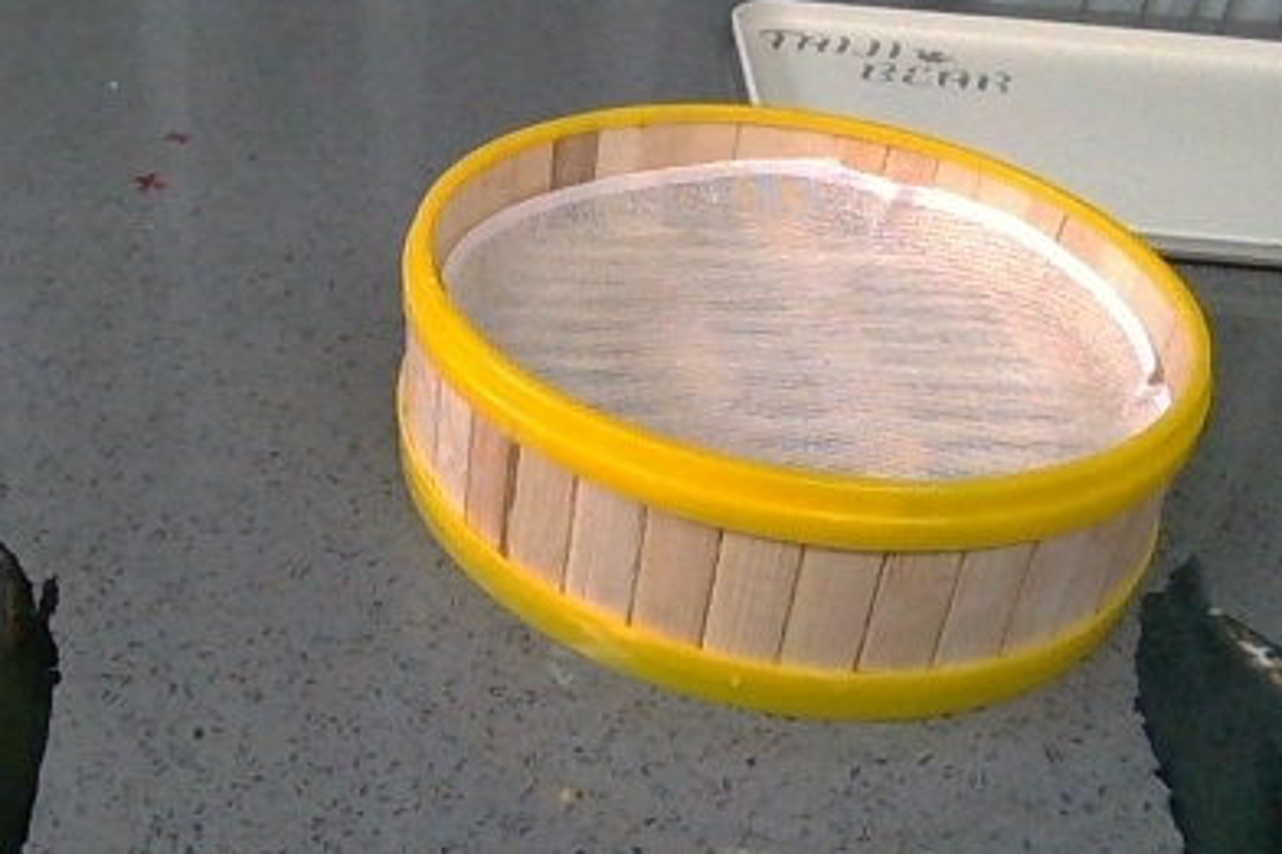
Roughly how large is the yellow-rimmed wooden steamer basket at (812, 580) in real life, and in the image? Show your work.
Actual span ≈ 18.2 cm
Edges: (405, 325), (1162, 494)
Span in the image = √((1162 − 405)² + (494 − 325)²) = 776 px
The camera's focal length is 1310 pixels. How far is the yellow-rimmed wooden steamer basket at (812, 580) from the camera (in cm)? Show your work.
Distance from the camera = focal length × actual span / span in the image = 1310 × 18.2 / 776 = 30.7 cm
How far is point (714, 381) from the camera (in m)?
0.373
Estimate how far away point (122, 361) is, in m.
0.414
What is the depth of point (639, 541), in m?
0.289
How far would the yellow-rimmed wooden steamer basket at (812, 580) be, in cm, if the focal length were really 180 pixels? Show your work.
Distance from the camera = focal length × actual span / span in the image = 180 × 18.2 / 776 = 4.2 cm
